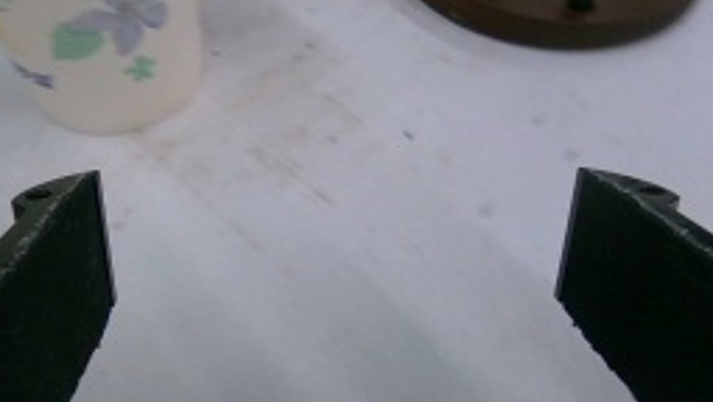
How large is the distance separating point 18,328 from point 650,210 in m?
0.085

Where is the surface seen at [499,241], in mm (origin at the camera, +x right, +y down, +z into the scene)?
(35, 11, 158)

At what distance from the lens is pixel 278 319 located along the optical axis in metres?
0.140

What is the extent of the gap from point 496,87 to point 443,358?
0.300ft

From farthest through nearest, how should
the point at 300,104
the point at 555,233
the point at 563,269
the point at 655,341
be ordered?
the point at 300,104
the point at 555,233
the point at 563,269
the point at 655,341

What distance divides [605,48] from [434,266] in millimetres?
103

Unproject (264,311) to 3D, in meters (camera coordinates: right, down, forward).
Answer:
(-0.022, 0.026, 0.141)

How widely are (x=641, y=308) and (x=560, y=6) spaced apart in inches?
5.38

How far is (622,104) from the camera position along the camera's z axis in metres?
0.191

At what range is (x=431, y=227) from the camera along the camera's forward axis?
0.159 m

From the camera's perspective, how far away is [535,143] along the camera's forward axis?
0.179 m

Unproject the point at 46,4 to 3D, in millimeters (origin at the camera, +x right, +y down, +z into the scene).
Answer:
(-71, -45, 134)

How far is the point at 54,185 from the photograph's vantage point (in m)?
0.091

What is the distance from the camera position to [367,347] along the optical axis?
13.8cm

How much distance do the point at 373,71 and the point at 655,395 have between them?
0.132 m

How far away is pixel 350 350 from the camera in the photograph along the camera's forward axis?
13.7cm

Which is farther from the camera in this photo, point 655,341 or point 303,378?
point 303,378

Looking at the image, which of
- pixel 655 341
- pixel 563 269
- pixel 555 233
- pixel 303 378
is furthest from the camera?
pixel 555 233

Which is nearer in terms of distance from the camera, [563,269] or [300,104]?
[563,269]

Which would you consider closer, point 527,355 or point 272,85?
point 527,355

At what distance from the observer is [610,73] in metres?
0.199

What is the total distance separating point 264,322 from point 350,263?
0.026m

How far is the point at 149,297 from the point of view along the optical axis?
0.141 metres
